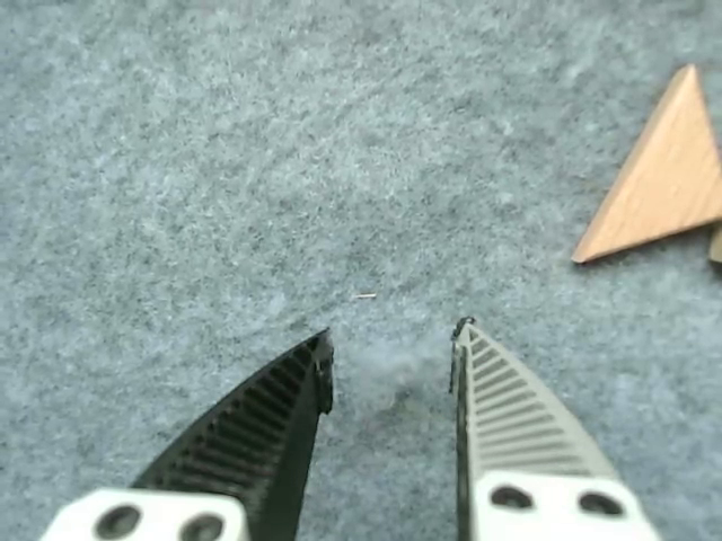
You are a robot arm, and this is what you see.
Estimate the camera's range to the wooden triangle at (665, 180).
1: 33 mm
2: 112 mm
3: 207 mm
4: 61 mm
2
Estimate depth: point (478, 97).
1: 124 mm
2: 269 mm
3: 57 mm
1
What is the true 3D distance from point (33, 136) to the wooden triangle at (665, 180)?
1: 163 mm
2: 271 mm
1
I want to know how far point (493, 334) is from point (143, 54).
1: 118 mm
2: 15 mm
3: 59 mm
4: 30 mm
1
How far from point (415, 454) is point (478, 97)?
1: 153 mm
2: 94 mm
2
